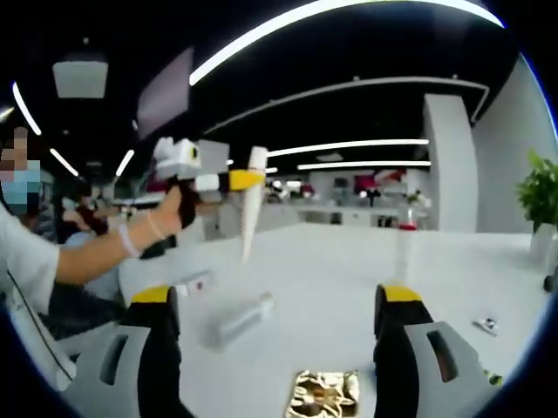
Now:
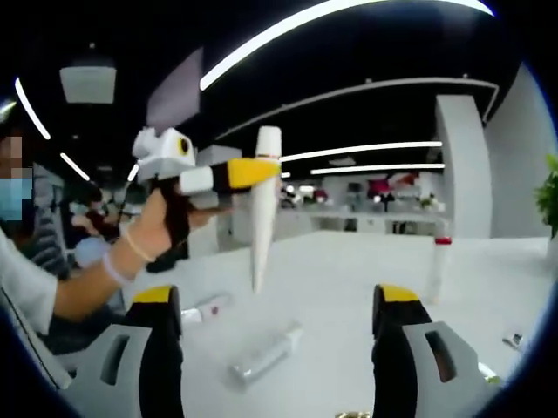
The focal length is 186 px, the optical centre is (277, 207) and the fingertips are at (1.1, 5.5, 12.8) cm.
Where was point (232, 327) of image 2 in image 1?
[214, 299]
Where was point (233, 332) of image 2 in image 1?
[214, 302]
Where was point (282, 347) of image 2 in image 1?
[255, 312]
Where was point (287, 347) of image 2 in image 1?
[259, 313]
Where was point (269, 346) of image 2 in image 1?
[244, 312]
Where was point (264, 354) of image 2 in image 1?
[239, 319]
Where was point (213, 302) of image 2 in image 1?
[198, 278]
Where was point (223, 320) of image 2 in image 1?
[207, 293]
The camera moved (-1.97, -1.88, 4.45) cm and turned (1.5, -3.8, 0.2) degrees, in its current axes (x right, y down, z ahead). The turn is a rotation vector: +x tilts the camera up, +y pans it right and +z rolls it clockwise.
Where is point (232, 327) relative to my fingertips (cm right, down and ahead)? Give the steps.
In image 1: (214, 299)
Lens distortion: too large to triangulate
Depth by eye: about 23.6 cm
Right of the camera: about -6.9 cm
Down from the camera: about 18.5 cm
Offset = (right, down, depth) - fingertips = (-6.9, 18.5, 23.6) - (1.1, 5.5, 12.8) = (-8.0, 13.0, 10.8) cm
Is that point where the fingertips would close? no
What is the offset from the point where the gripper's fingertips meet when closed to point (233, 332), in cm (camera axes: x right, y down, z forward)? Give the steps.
In image 1: (214, 302)
Lens distortion: too large to triangulate
Depth by eye: about 22.4 cm
Right of the camera: about -6.5 cm
Down from the camera: about 18.4 cm
Offset = (right, down, depth) - fingertips = (-6.5, 18.4, 22.4) - (1.1, 5.5, 12.8) = (-7.6, 12.9, 9.6) cm
Is that point where the fingertips would close? no
